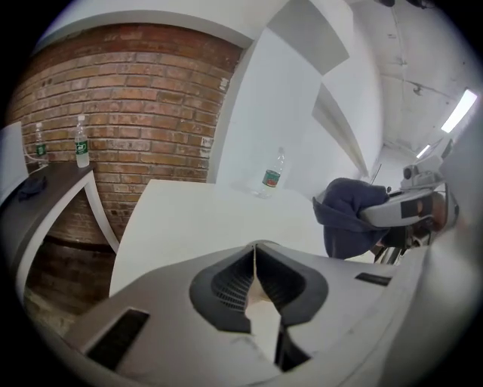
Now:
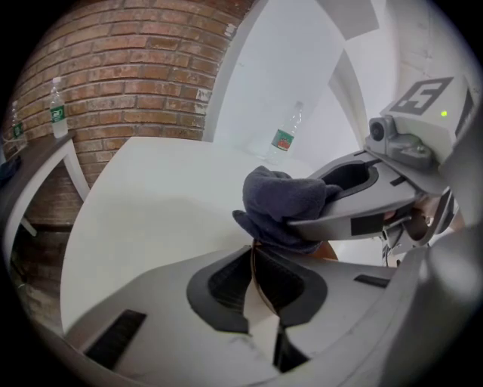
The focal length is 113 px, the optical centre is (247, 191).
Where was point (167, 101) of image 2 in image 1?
[177, 147]
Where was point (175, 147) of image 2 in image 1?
[187, 189]
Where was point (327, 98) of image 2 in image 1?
[313, 128]
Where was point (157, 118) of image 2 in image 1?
[169, 161]
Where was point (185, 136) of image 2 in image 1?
[192, 175]
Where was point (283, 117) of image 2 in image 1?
[272, 157]
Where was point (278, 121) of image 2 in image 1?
[267, 162]
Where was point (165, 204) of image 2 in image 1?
[185, 235]
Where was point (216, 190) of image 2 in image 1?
[218, 225]
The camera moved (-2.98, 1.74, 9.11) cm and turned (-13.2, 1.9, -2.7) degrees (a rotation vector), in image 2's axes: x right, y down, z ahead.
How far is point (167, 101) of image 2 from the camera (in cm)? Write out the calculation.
In image 1: (177, 147)
Lens distortion: too large to triangulate
Depth by eye ≈ 31.9 cm
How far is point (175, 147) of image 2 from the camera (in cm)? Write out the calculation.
In image 1: (187, 189)
Lens distortion: too large to triangulate
Depth by eye ≈ 25.8 cm
